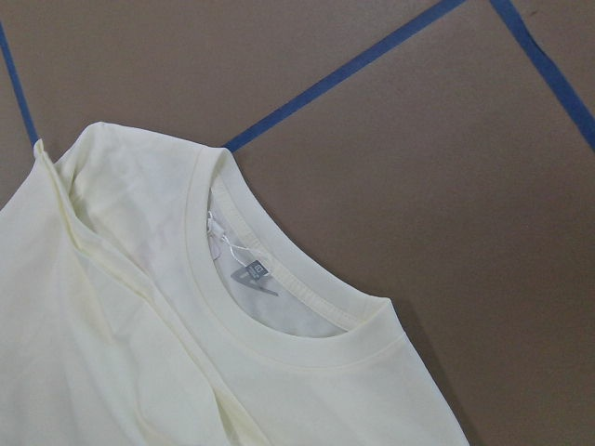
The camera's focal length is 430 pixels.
Give me the depth of pixel (393, 399). A rough figure will do. 27 centimeters
Estimate depth: pixel (209, 180). A rough figure will do. 34 centimeters
Give me the depth of pixel (104, 376). A rough figure will do. 36 centimeters
Which of pixel (85, 251) and pixel (375, 227) is at the front, depth-wise? Pixel (375, 227)
